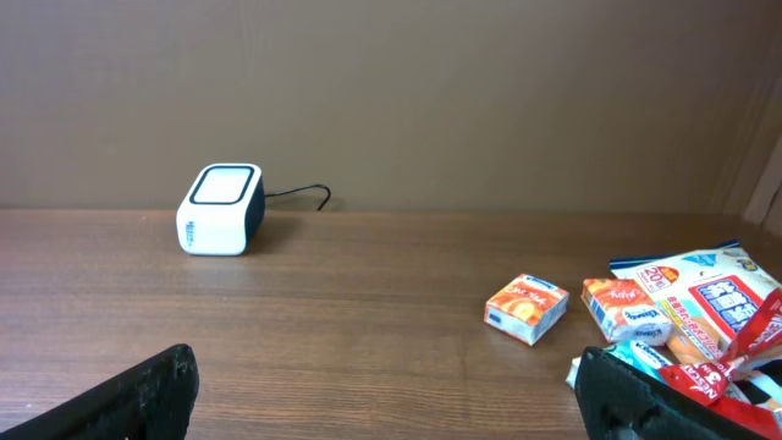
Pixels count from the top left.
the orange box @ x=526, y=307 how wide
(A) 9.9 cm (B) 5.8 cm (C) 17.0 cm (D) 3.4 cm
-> B
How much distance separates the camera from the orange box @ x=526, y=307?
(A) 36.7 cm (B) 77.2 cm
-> A
